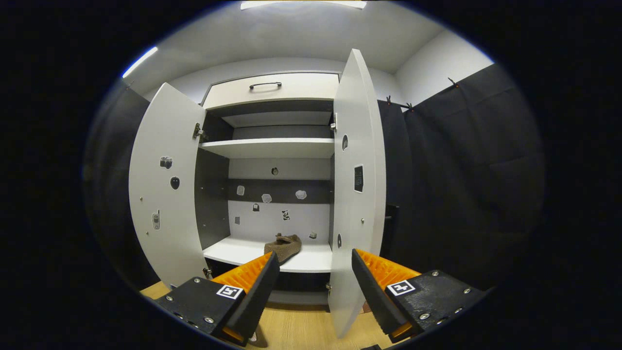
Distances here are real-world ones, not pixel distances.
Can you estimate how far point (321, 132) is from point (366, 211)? 621 mm
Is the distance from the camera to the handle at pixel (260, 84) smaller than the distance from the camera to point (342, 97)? No
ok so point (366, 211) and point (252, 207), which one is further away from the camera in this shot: Point (252, 207)
